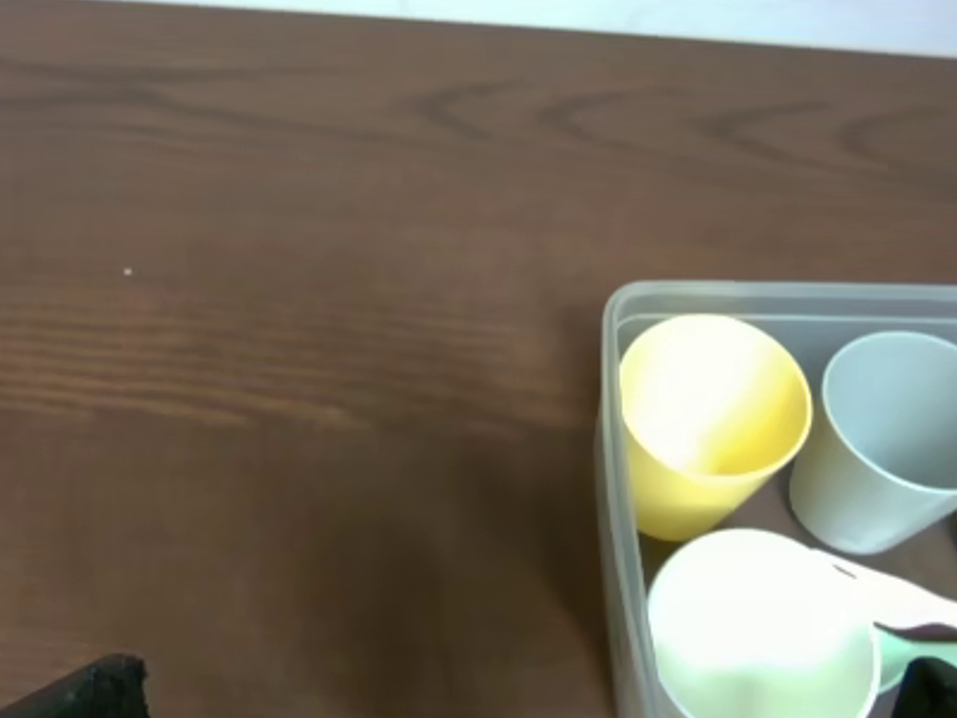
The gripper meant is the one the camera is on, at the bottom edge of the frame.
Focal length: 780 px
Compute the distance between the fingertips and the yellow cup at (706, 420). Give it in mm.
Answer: 284 mm
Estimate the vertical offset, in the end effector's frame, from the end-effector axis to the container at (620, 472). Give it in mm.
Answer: Down by 59 mm
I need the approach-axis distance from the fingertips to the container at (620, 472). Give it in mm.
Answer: 161 mm
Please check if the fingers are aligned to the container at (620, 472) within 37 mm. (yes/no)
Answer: No
